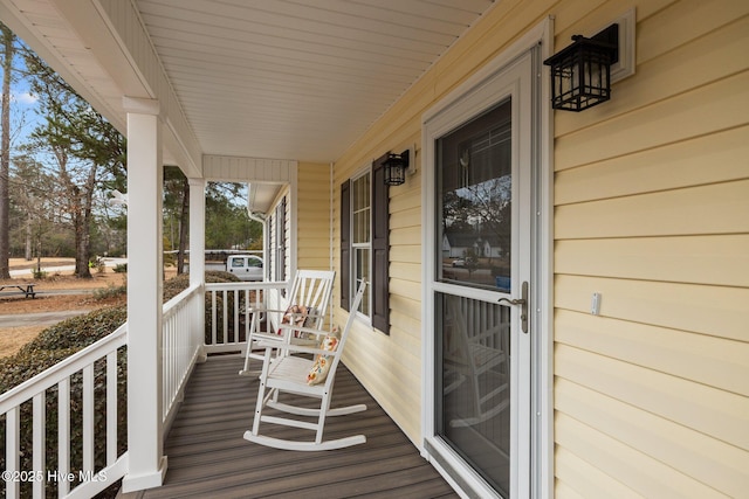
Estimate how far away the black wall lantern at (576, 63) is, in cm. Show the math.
Edge pixels: (580, 34), (580, 111)
True size ≈ 24.5 cm
Size in the image = 111 − 34 = 77 px
Focal length ≈ 390 px
Distance = focal length × true size / size in the image = 390 × 24.5 / 77 = 124.1 cm
